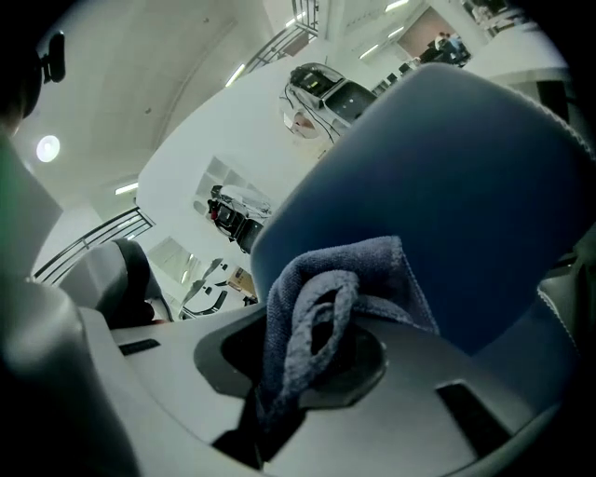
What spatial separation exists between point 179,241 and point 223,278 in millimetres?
1491

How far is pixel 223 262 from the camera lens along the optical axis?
2.353 meters

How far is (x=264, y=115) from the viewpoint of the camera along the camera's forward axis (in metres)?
1.471

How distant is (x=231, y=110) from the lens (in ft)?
4.717

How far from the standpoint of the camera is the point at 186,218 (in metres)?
2.218

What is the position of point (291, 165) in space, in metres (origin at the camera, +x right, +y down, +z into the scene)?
(-0.058, -0.904, 1.740)

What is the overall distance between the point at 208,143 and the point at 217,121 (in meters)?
0.347

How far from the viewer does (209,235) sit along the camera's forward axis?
2316 millimetres

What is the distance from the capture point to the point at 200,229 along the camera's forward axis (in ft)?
7.490

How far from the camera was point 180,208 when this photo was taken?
6.999ft

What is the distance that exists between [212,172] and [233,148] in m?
0.450

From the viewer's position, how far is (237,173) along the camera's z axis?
1783 millimetres

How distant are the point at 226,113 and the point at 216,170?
0.821 meters

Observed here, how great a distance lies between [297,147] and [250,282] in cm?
217.9

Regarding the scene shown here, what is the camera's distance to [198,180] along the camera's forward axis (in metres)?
1.871

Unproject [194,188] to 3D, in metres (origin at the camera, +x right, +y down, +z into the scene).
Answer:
(-1.663, -0.741, 1.940)

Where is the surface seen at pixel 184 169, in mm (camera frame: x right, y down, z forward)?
(-1802, -1052, 1804)
